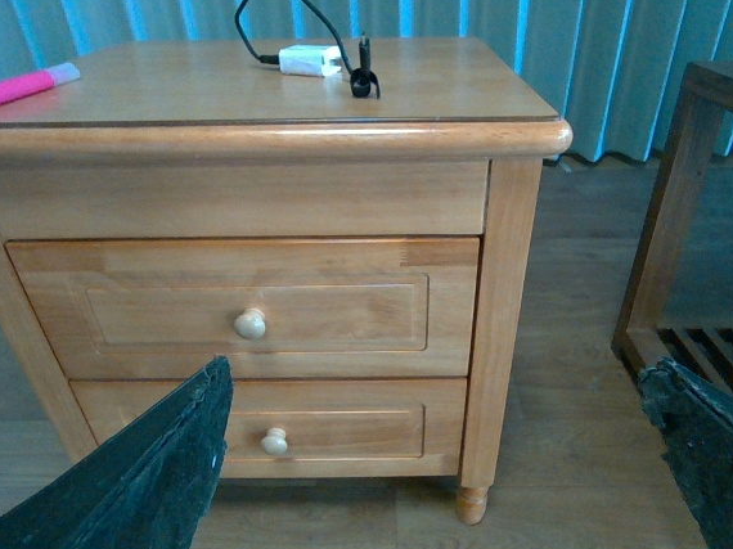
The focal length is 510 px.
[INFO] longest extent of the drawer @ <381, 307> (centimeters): 37
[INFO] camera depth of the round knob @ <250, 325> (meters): 0.42
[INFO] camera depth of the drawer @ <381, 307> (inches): 17
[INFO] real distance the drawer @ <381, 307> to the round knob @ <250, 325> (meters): 0.11
